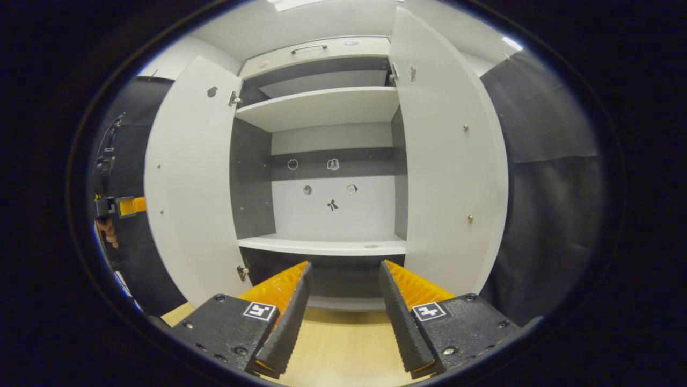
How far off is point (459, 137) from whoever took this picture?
111 mm

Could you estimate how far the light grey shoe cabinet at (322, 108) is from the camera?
351 mm

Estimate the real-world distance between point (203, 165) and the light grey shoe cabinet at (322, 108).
298 mm

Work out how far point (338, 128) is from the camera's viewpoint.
467 mm

